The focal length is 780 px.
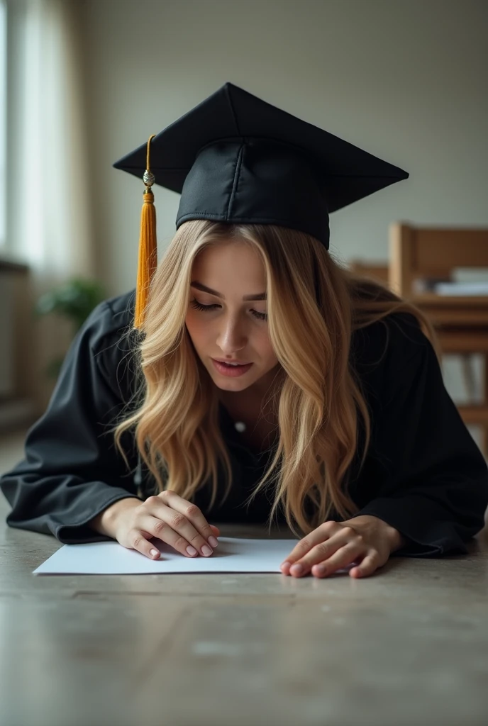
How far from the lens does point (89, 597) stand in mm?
1137

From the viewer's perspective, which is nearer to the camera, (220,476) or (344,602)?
(344,602)

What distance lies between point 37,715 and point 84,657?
146 millimetres

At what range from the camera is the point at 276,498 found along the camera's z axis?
1.53m

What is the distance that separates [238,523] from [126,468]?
276 mm

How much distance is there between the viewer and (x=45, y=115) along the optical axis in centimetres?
555

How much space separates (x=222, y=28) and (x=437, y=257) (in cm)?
393

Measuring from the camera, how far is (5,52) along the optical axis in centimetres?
529

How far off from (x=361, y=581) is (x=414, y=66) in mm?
5499

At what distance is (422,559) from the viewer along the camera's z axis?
138cm

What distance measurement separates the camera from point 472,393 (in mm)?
4887

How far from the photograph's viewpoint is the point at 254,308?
1318 millimetres

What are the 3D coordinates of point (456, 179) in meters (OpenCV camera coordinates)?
(1.64, -1.41, 5.98)

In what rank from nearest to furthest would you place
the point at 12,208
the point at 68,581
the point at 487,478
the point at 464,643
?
the point at 464,643 → the point at 68,581 → the point at 487,478 → the point at 12,208

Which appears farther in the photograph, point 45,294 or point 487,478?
point 45,294

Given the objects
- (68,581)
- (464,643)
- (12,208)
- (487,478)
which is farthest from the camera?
(12,208)

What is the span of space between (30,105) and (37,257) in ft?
3.48

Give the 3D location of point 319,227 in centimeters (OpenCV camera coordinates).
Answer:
(13, -24, 139)

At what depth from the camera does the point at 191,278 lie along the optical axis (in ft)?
4.40

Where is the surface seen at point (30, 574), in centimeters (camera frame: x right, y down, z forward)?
(-35, 35, 127)

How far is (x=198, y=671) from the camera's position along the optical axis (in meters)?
0.87

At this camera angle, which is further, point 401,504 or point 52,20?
point 52,20

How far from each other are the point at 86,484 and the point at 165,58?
5090mm
